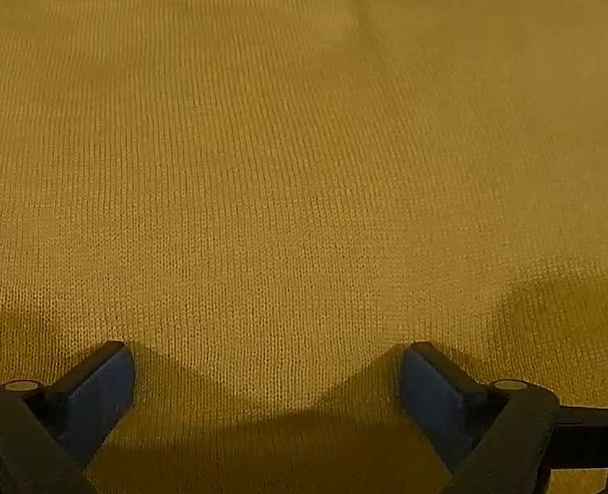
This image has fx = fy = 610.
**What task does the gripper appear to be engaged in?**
Possibly handling fabric

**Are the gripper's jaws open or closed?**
Open

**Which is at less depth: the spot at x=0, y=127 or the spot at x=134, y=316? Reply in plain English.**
In the depth comparison of the spot at x=0, y=127 and the spot at x=134, y=316, the closer one is the spot at x=134, y=316.

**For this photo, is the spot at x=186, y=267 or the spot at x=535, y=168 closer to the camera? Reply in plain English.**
The spot at x=186, y=267 and the spot at x=535, y=168 differ in depth, and the closer of them is the spot at x=186, y=267.

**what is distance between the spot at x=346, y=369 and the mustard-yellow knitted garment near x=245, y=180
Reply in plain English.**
As the crow flies, the spot at x=346, y=369 to the mustard-yellow knitted garment near x=245, y=180 is 60mm.

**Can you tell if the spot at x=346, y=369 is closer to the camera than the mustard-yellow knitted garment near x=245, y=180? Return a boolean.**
True

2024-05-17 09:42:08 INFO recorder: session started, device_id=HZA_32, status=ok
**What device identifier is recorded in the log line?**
The device identifier recorded is HZA_32.

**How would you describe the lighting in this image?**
Dim, with a warm tint

